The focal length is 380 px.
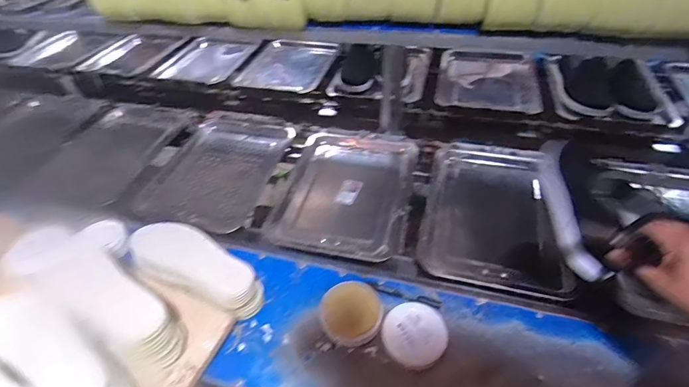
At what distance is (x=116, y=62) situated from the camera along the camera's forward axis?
1456 millimetres

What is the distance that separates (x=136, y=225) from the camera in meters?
0.82

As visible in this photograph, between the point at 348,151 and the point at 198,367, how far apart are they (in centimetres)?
56.5

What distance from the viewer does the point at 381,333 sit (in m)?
0.62

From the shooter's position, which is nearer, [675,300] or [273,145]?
[675,300]

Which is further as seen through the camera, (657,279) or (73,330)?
(73,330)

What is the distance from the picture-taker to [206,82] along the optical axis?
1.26 m

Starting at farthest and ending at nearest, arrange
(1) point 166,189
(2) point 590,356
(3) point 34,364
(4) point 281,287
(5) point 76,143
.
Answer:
(5) point 76,143
(1) point 166,189
(4) point 281,287
(2) point 590,356
(3) point 34,364

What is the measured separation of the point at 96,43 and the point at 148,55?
12.23 inches

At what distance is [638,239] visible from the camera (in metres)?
0.42

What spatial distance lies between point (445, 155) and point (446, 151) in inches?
0.48

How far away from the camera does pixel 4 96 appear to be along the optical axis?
1368mm

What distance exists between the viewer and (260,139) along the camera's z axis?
39.18 inches

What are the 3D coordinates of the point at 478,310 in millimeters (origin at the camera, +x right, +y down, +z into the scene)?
(233, 204, 660)

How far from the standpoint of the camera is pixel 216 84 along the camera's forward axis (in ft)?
4.09

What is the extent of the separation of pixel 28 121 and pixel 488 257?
130.1 cm

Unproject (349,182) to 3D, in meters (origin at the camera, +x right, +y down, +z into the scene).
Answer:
(0.012, -0.024, 0.844)

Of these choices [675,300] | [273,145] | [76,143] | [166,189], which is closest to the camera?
[675,300]

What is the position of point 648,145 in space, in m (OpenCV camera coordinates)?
(0.747, -0.117, 0.934)

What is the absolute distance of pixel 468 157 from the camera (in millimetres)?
872

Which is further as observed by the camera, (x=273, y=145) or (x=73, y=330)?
(x=273, y=145)

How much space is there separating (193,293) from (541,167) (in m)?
0.75

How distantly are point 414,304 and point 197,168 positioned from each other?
2.008ft
